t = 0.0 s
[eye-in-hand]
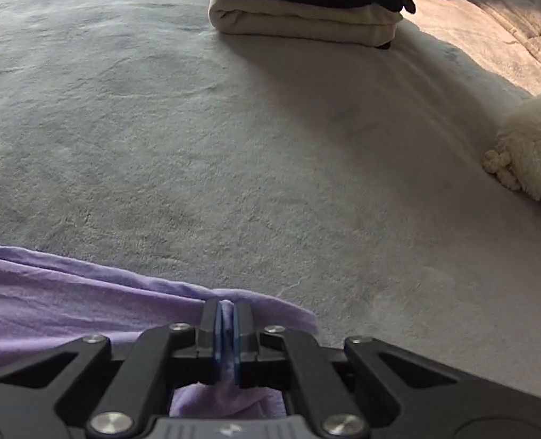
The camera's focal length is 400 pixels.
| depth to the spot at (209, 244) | 7.7in. |
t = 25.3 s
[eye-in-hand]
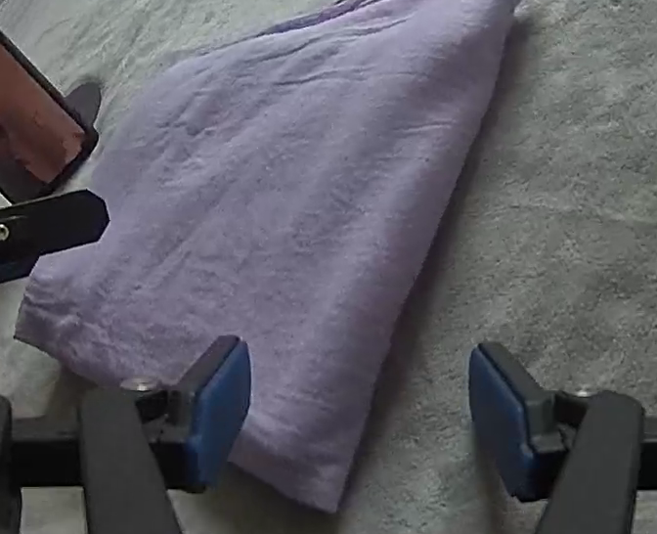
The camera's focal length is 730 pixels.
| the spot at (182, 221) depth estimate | 9.2in. |
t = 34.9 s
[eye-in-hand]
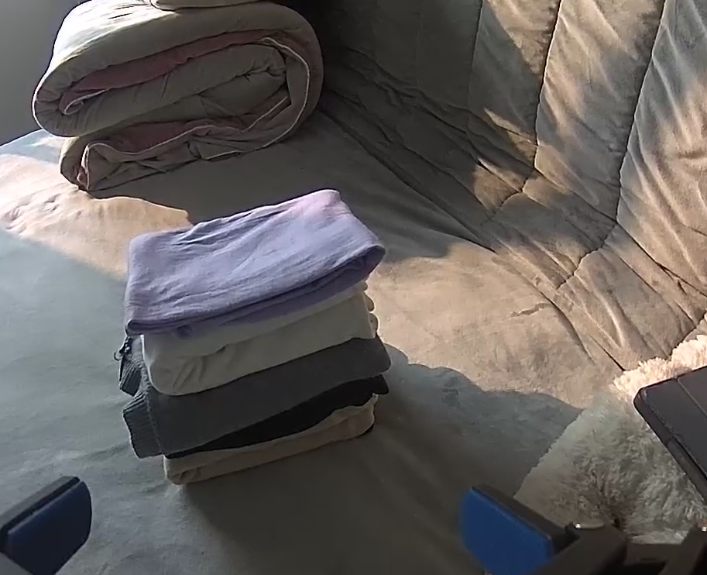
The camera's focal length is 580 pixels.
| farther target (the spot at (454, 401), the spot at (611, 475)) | The spot at (454, 401). |
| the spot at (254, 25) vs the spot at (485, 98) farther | The spot at (254, 25). |
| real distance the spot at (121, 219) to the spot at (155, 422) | 21.1in. |
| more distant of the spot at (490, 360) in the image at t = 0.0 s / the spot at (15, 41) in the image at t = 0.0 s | The spot at (15, 41) in the image at t = 0.0 s. |
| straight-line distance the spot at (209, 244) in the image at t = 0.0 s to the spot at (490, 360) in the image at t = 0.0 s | 6.2in. |
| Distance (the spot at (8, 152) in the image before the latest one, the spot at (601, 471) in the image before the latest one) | 16.7in. |
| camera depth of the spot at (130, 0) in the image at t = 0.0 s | 14.7in. |
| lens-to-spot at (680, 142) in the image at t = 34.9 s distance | 18.5in. |
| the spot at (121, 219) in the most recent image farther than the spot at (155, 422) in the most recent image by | 17.5in. |
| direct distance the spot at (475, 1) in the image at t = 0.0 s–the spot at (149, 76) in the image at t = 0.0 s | 20.3in. |
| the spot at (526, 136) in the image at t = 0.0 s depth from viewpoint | 9.8in. |
